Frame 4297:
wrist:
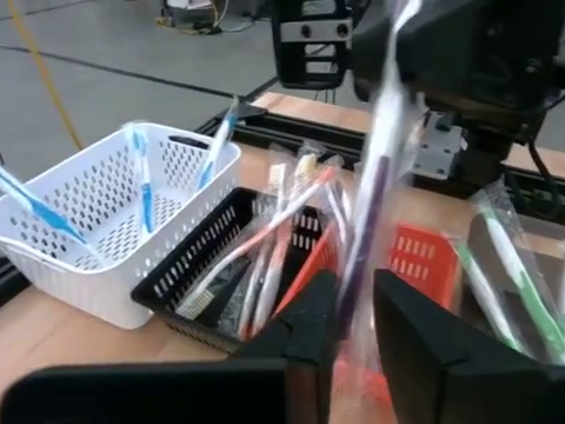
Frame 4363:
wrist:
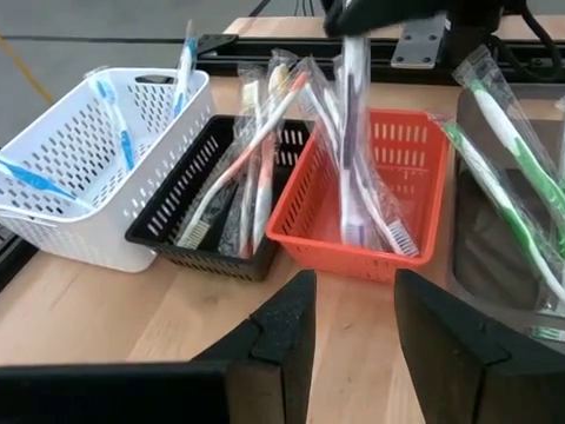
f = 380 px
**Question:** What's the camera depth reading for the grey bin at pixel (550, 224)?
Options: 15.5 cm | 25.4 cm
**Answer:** 25.4 cm

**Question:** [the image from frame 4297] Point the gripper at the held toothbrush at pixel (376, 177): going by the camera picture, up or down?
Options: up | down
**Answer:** up

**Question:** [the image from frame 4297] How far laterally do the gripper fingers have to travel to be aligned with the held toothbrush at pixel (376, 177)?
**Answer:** 0.6 cm to the right

